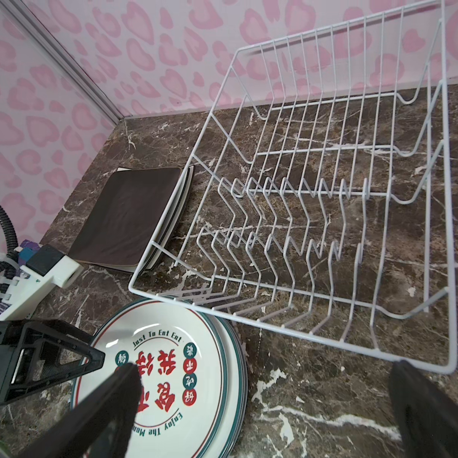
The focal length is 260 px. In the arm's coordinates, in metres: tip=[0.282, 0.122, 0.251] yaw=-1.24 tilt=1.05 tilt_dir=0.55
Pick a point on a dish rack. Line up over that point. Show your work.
Dish rack: at (322, 164)
Spot straight below the gripper: (336, 388)
Error right in the image ~ 0.024 m (measured in the arm's xy plane; from this camera angle, the point appears left of the landing spot)
Error up in the image ~ 0.311 m
Image right, in the arm's axes = (cos(yaw), sin(yaw)) = (cos(-1.24), sin(-1.24)) = (0.325, -0.946)
Image up, in the arm's axes = (-sin(yaw), cos(yaw)) = (0.946, 0.325)
Move = error right * image right + error up * image up = 0.024 * (0.325, -0.946) + 0.311 * (0.946, 0.325) = (0.302, 0.078) m
Target = tip + move = (0.282, 0.122) + (0.302, 0.078) = (0.584, 0.200) m
Distance to move = sqrt(0.302**2 + 0.078**2) = 0.312 m
Already lined up (within 0.02 m)? 0.312 >= 0.02, so no
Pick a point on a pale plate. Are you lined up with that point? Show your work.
Pale plate: at (154, 328)
Spot straight below the gripper: (336, 388)
Error right in the image ~ -0.241 m
Error up in the image ~ 0.073 m
Image right, in the arm's axes = (cos(yaw), sin(yaw)) = (cos(-1.24), sin(-1.24)) = (0.325, -0.946)
Image up, in the arm's axes = (-sin(yaw), cos(yaw)) = (0.946, 0.325)
Move = error right * image right + error up * image up = -0.241 * (0.325, -0.946) + 0.073 * (0.946, 0.325) = (-0.009, 0.252) m
Target = tip + move = (0.282, 0.122) + (-0.009, 0.252) = (0.273, 0.374) m
Distance to move = sqrt((-0.009)**2 + 0.252**2) = 0.252 m
Lined up (within 0.02 m)? 0.252 >= 0.02, so no
